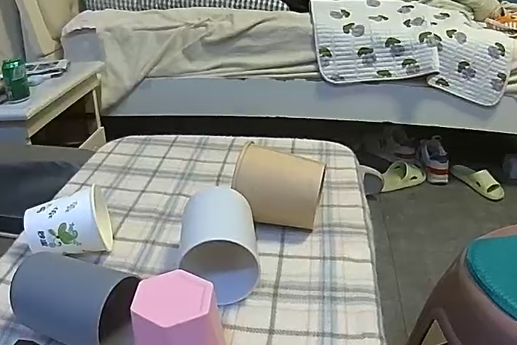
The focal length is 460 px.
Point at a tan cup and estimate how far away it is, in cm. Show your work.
Position in the image: (282, 184)
Edge pixels: (233, 178), (320, 197)
Apparent size = √((320 - 233)² + (197 - 178)²) = 89 px
Physical size ≈ 9.0 cm
Depth = focal length · physical size / apparent size = 460 · 9.0 / 89 = 46.5 cm
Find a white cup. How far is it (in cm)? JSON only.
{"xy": [218, 244], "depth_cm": 38.4}
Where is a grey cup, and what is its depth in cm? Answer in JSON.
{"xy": [73, 304], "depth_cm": 31.5}
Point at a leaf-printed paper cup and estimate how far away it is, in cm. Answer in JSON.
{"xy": [67, 222], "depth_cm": 42.8}
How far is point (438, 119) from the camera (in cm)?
142.5
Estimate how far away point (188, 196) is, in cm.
56.9
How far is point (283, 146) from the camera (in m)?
0.688
